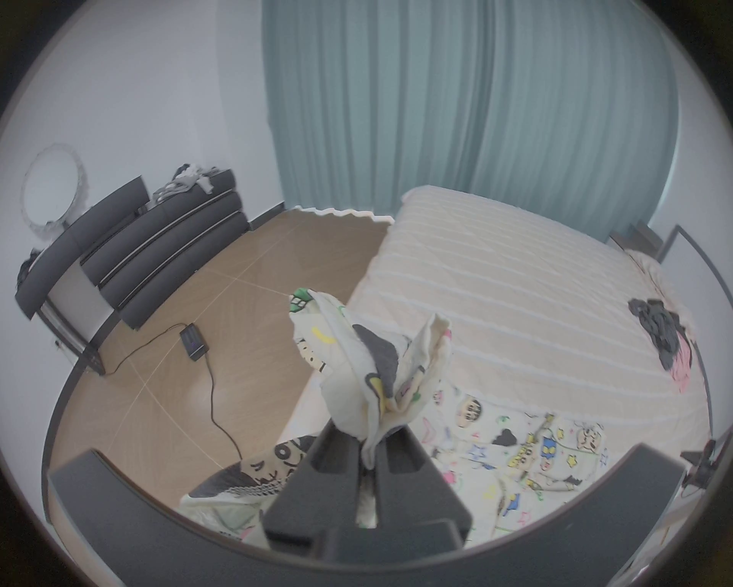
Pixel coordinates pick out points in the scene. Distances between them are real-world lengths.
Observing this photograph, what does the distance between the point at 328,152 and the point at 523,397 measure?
5.855 feet

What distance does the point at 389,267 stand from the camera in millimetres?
496

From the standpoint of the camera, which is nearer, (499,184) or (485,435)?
(485,435)

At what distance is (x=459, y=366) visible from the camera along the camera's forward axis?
1.005 ft

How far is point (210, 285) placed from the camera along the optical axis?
1051 mm

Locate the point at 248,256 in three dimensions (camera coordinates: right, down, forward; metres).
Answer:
(-0.824, -0.266, 1.272)

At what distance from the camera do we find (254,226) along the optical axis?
5.064 feet

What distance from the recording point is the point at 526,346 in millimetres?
322

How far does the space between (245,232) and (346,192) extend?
3.077ft

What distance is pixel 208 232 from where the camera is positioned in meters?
1.164

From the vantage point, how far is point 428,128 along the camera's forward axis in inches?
40.42

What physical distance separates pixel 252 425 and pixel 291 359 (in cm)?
29.8

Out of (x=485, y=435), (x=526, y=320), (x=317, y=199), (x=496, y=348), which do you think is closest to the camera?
(x=485, y=435)

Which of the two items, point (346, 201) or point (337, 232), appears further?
point (346, 201)

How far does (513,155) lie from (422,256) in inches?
46.29

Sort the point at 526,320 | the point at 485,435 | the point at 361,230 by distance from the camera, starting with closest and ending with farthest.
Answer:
the point at 485,435 → the point at 526,320 → the point at 361,230

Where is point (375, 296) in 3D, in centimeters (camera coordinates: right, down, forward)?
(2.3, 0.5, 42.6)

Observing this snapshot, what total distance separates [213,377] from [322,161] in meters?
1.643

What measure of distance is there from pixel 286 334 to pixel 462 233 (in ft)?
2.697

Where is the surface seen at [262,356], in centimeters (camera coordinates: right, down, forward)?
(-43.2, 26.6, 76.2)

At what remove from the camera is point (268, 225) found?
5.248 feet

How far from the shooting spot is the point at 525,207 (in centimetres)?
109.3

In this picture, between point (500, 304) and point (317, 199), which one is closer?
point (500, 304)
